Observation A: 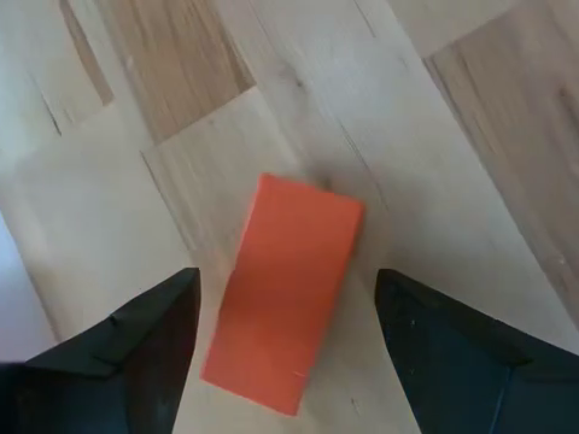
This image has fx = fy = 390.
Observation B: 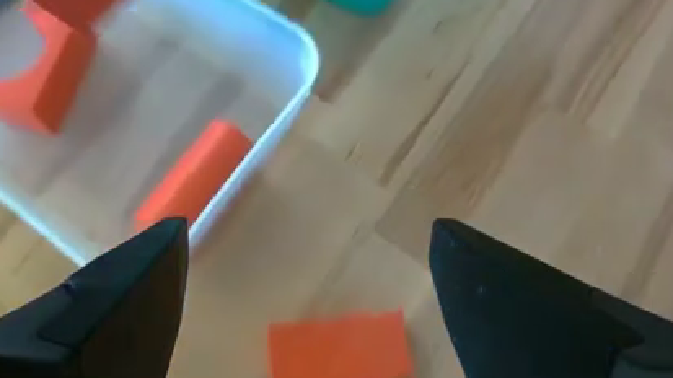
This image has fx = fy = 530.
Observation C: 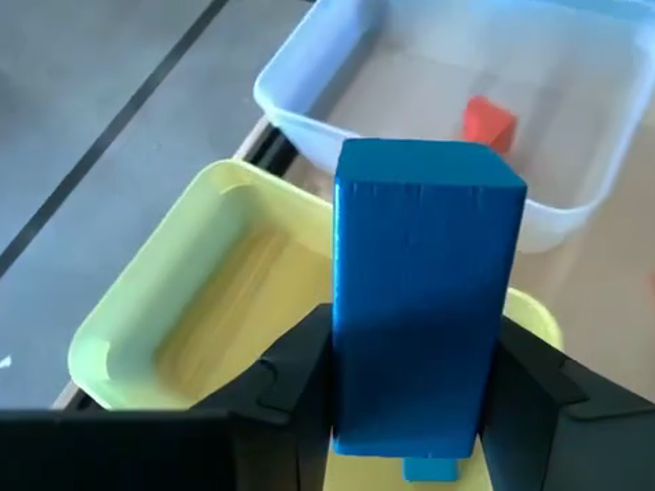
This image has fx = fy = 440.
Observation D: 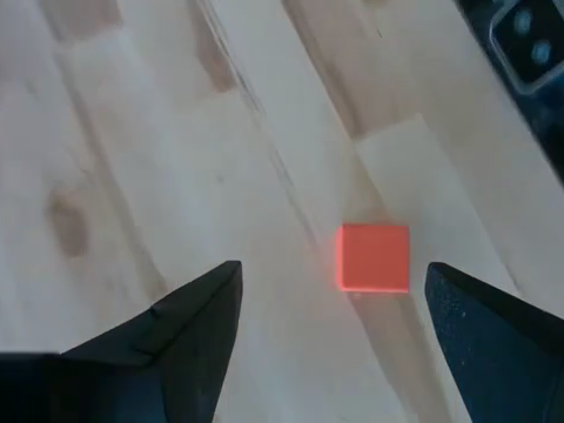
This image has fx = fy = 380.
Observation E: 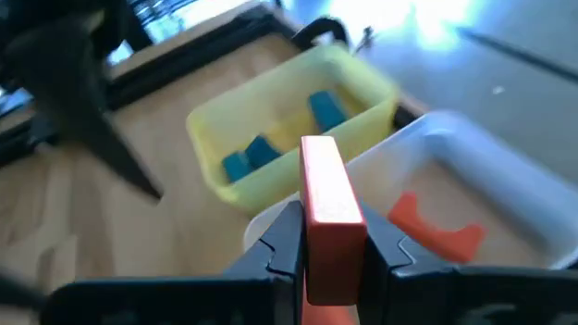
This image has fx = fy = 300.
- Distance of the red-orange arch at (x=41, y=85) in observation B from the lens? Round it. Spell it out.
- Twenty-three centimetres
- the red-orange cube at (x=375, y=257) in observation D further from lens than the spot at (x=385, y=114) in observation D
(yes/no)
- No
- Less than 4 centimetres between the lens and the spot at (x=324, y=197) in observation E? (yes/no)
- No
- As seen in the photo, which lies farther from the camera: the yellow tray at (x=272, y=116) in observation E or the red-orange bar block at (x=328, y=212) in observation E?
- The yellow tray
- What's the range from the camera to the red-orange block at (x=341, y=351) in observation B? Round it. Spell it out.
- Twenty-three centimetres
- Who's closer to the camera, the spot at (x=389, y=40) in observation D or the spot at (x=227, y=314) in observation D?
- The spot at (x=227, y=314) in observation D
